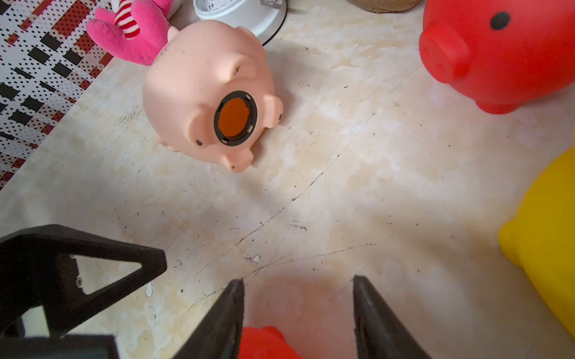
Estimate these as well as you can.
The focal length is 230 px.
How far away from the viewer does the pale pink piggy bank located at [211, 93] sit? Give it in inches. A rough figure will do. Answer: about 6 in
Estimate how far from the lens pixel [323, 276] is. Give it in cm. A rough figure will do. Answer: about 17 cm
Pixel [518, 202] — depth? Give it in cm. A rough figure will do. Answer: about 14 cm
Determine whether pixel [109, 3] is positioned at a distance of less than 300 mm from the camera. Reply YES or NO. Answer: NO
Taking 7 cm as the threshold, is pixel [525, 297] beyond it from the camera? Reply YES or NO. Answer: YES
